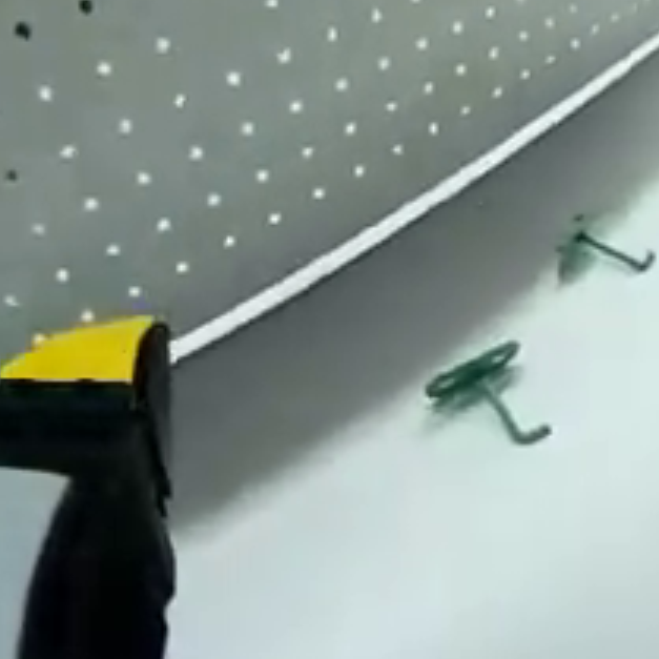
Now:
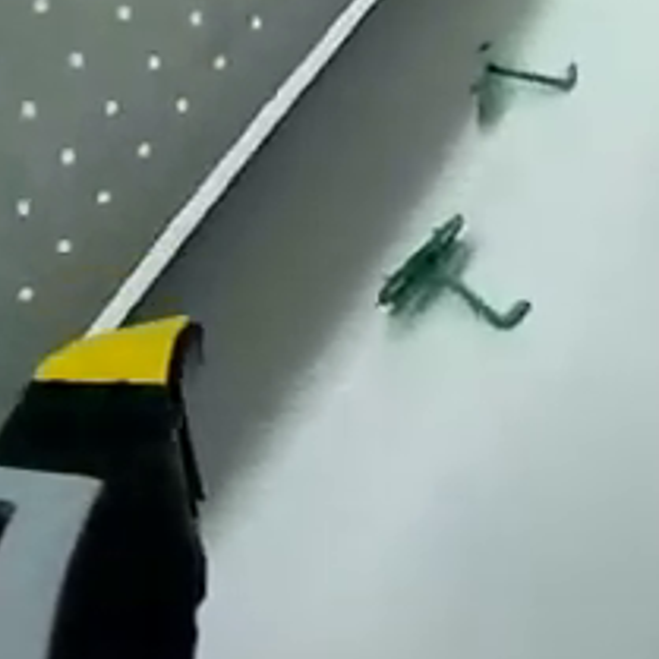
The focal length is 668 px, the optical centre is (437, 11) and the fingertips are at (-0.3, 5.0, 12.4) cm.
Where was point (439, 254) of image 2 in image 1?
[488, 371]
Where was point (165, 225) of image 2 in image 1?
[259, 290]
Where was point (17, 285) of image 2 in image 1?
[131, 282]
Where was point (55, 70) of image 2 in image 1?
[228, 131]
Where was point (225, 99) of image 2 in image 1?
[353, 202]
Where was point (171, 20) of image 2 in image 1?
[331, 124]
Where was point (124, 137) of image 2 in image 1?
[264, 202]
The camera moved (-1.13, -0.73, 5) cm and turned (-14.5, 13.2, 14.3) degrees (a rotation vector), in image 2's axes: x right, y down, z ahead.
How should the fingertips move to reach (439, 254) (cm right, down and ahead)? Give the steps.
Same point in image 1: (488, 371)
Lens distortion: too large to triangulate
Depth by eye ≈ 23.4 cm
Right of the camera ≈ 0.1 cm
Down from the camera ≈ 8.9 cm
From the fingertips = (right, down, depth) - fingertips = (0.1, 8.9, 23.4) - (-0.3, 5.0, 12.4) = (0.4, 3.9, 11.0) cm
Between the fingers? no
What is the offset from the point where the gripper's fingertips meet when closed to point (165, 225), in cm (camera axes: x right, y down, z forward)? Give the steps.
Same point in image 1: (259, 290)
Lens distortion: too large to triangulate
Depth by eye ≈ 26.0 cm
Right of the camera ≈ -11.7 cm
Down from the camera ≈ 9.2 cm
From the fingertips = (right, down, depth) - fingertips = (-11.7, 9.2, 26.0) - (-0.3, 5.0, 12.4) = (-11.4, 4.2, 13.6) cm
Between the fingers? no
